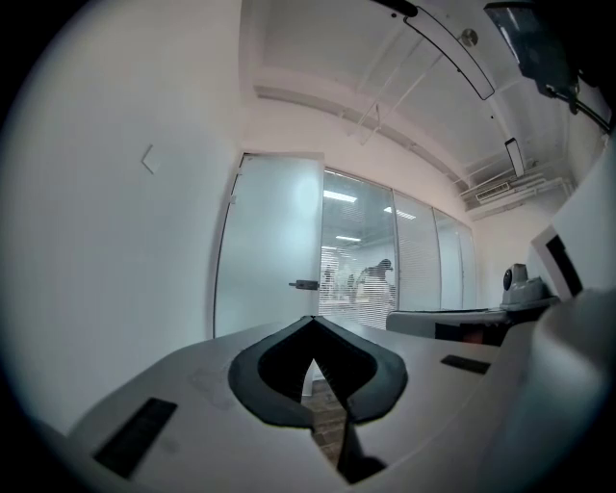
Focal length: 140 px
Input: What distance separates the spot at <376, 274> from the camera? Reply in plain English.
Output: The spot at <376, 274> is at a depth of 157 cm.
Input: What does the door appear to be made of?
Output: Frosted glass
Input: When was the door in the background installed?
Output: I can't tell from the photo when the door was installed.
Input: Of the two, pixel <192, 254> and the dark handle at <305, 284>, which is closest to the camera? Reply in plain English.
Output: Between the dark handle at <305, 284> and pixel <192, 254>, the nearer to the camera turns out to be pixel <192, 254>.
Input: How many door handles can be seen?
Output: One
